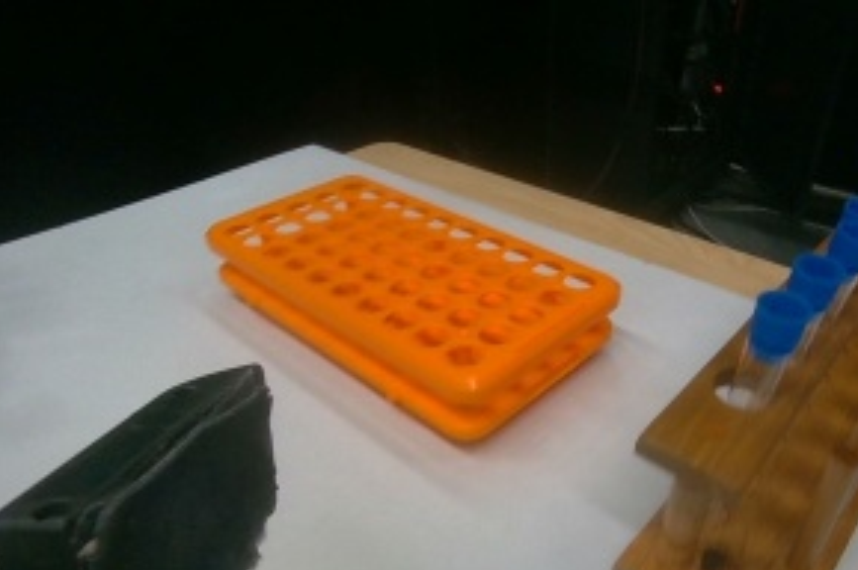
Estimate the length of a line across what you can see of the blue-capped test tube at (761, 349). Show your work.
Actual size ≈ 1.6 cm
Endpoints: (745, 342), (792, 362)
Size in pixels = √((792 − 745)² + (362 − 342)²) = 51 px
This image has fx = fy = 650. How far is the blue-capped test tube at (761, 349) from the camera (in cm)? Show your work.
Depth = focal length × actual size ÷ size in pixels = 650 × 1.6 ÷ 51 = 20.4 cm
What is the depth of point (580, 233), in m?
0.552
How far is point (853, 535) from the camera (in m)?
0.276
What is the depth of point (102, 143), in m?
0.990
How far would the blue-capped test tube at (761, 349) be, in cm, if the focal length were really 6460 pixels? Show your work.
Depth = focal length × actual size ÷ size in pixels = 6460 × 1.6 ÷ 51 = 202.7 cm
